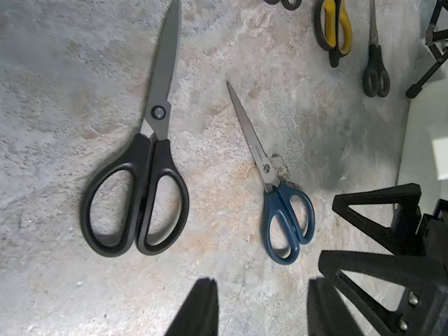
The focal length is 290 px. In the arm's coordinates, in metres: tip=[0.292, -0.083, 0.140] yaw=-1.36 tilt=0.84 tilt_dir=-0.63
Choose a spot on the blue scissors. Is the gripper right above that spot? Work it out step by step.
Blue scissors: at (278, 196)
Going straight down, the gripper lands at: (143, 219)
Offset right in the picture ≈ 0.125 m
Offset up in the picture ≈ 0.000 m
Picture right, in the arm's axes = (cos(yaw), sin(yaw)) = (cos(-1.36), sin(-1.36)) = (0.209, -0.978)
Picture up, in the arm's axes = (-sin(yaw), cos(yaw)) = (0.978, 0.209)
Move = offset right · picture right + offset up · picture up = 0.125 · (0.209, -0.978) + 0.000 · (0.978, 0.209) = (0.026, -0.122) m
Goal = tip + move = (0.292, -0.083) + (0.026, -0.122) = (0.318, -0.205) m
Distance to move = √(0.026² + (-0.122)²) = 0.125 m
Lined up (within 0.02 m)? 0.125 ≥ 0.02, so no
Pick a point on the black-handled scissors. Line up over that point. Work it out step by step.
Black-handled scissors: at (146, 160)
Going straight down, the gripper lands at: (143, 219)
Offset right in the picture ≈ 0.002 m
Offset up in the picture ≈ 0.036 m
Picture right, in the arm's axes = (cos(yaw), sin(yaw)) = (cos(-1.36), sin(-1.36)) = (0.209, -0.978)
Picture up, in the arm's axes = (-sin(yaw), cos(yaw)) = (0.978, 0.209)
Move = offset right · picture right + offset up · picture up = 0.002 · (0.209, -0.978) + 0.036 · (0.978, 0.209) = (0.036, 0.006) m
Goal = tip + move = (0.292, -0.083) + (0.036, 0.006) = (0.328, -0.077) m
Distance to move = √(0.036² + 0.006²) = 0.036 m
Lined up before moving (within 0.02 m)? 0.036 ≥ 0.02, so no
